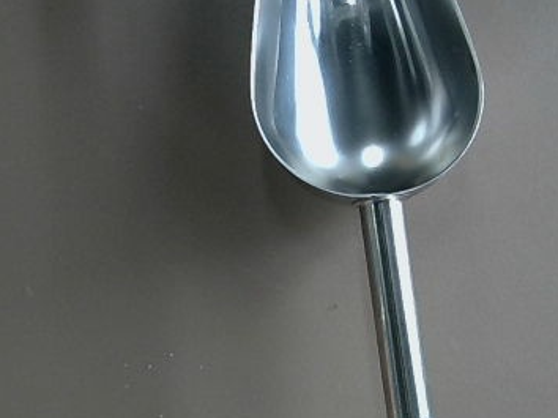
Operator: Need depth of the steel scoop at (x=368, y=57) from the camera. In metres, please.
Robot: 0.327 m.
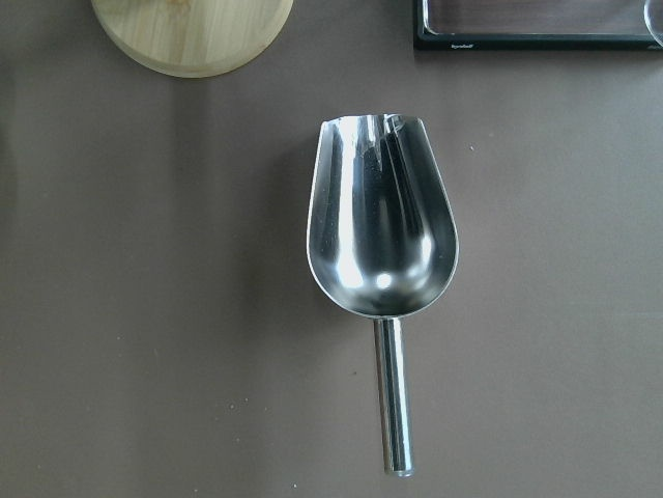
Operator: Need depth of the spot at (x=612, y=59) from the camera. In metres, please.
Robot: 0.352 m.
